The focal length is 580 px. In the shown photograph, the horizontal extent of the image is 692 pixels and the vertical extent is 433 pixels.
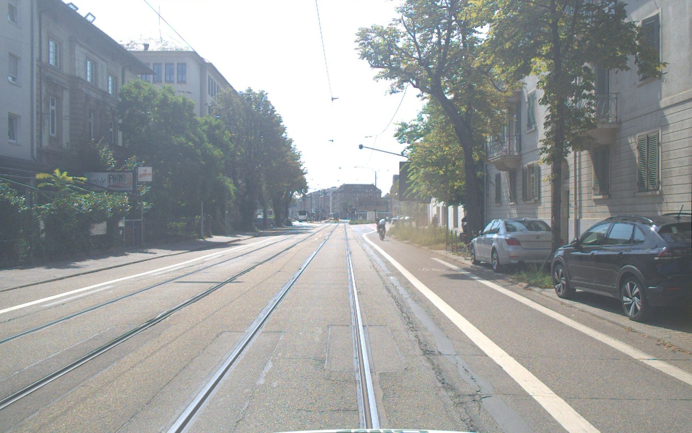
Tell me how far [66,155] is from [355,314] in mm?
26952

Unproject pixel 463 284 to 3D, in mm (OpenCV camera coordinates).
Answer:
(2624, 1592, 13682)

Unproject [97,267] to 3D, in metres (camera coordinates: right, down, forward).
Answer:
(-8.74, 1.79, 19.98)

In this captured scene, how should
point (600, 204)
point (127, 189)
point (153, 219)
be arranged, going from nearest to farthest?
point (600, 204) → point (127, 189) → point (153, 219)

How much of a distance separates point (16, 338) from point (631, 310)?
8711 mm

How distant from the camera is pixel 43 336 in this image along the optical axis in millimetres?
7604

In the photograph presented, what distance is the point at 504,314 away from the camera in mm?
9489

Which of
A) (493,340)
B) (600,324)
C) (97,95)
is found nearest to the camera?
(493,340)

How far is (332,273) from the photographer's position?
52.7ft

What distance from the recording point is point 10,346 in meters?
6.95

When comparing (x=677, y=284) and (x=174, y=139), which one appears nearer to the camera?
(x=677, y=284)

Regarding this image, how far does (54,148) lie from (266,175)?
31.9 meters

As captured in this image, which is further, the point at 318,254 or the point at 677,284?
the point at 318,254

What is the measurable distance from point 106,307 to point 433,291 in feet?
20.8

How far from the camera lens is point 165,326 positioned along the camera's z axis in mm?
8286

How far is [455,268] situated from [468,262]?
2.04 metres

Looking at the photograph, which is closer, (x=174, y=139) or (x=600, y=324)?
(x=600, y=324)

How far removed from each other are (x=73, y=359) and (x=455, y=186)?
25.6 m

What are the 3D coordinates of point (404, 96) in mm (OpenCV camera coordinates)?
(1964, -4100, 21604)

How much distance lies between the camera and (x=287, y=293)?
39.6 ft

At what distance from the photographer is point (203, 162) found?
122 ft

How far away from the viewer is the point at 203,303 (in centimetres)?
1047

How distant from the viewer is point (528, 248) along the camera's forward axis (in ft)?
50.6
